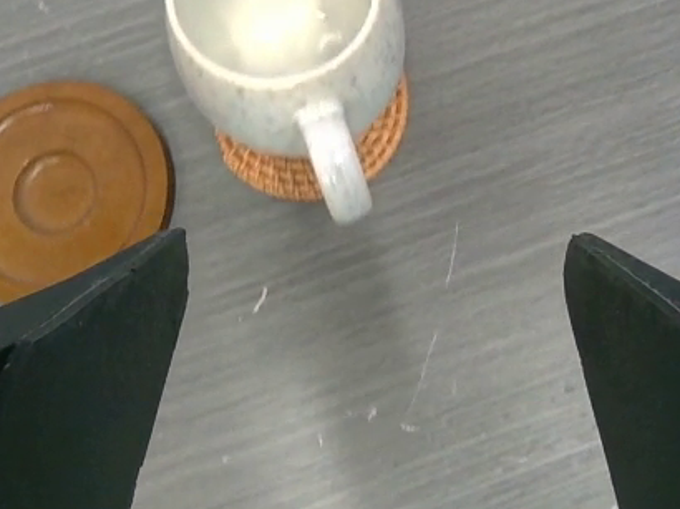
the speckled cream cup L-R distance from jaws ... 27 millimeters to the left
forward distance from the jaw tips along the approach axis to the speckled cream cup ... 83 millimeters
